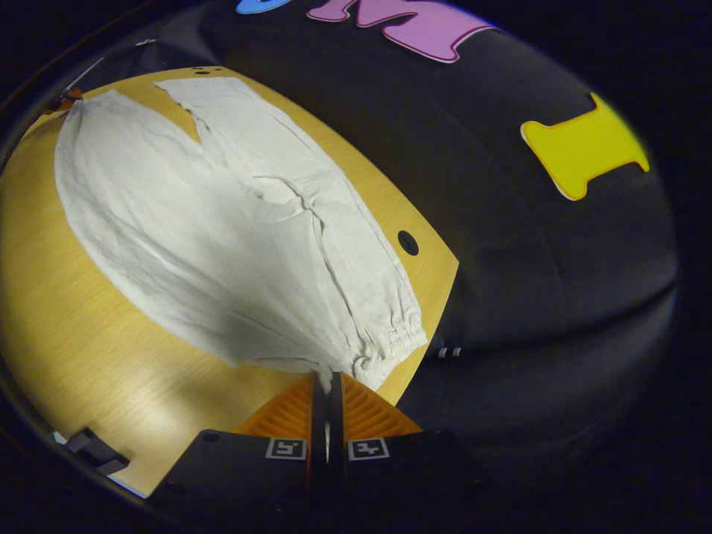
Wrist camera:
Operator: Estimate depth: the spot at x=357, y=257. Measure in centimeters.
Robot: About 30.7 cm
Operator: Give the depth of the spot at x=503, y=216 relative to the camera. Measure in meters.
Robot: About 0.368 m
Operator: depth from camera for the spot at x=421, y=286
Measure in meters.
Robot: About 0.399 m
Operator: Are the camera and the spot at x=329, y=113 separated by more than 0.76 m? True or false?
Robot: False
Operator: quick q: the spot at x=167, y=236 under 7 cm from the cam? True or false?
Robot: False
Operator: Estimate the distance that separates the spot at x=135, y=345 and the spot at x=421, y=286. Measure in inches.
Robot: About 15.9 in
